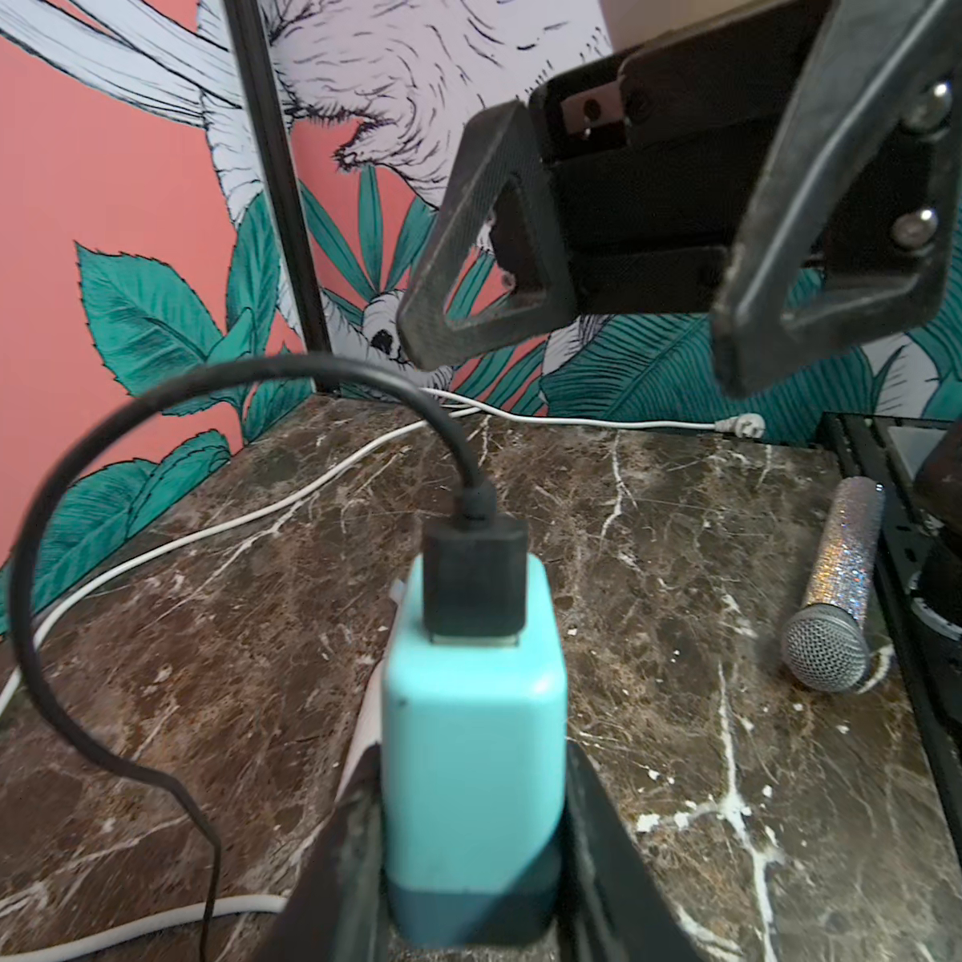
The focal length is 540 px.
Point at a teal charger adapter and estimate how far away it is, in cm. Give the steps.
Position in the image: (471, 699)
Endpoints: (382, 738), (565, 736)
Span in the image = √((565 - 382)² + (738 - 736)²) = 183 px
Real span ≈ 2.5 cm
Distance from the camera = focal length · real span / span in the image = 540 · 2.5 / 183 = 7.4 cm
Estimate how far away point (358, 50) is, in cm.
66.6
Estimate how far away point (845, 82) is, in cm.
8.4
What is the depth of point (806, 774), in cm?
33.3
